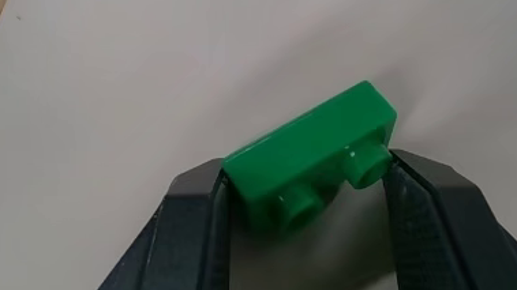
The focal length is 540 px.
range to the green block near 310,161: 9 cm
